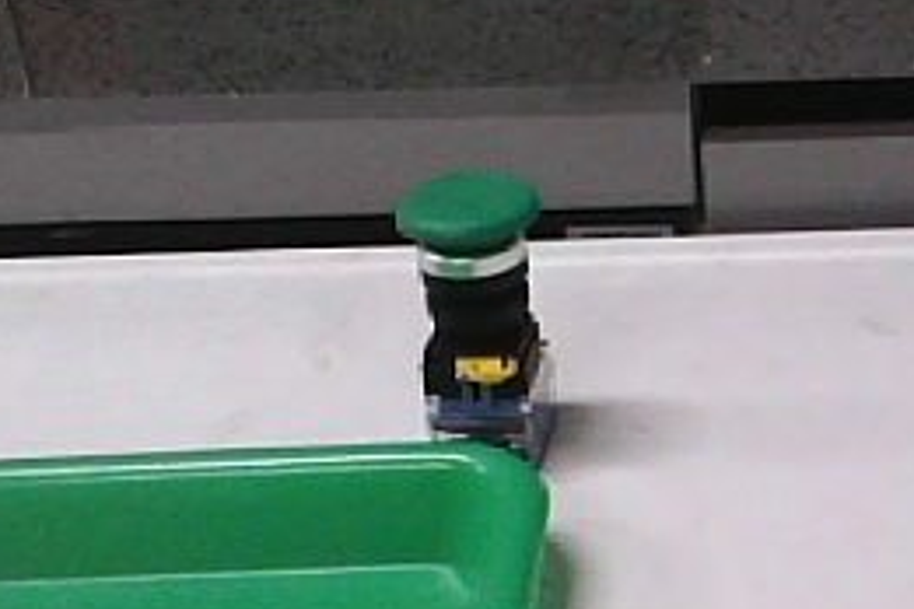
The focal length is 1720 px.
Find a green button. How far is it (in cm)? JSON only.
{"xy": [467, 211], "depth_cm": 45.0}
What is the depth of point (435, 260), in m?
0.450
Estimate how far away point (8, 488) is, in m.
0.440
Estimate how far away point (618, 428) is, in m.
0.499
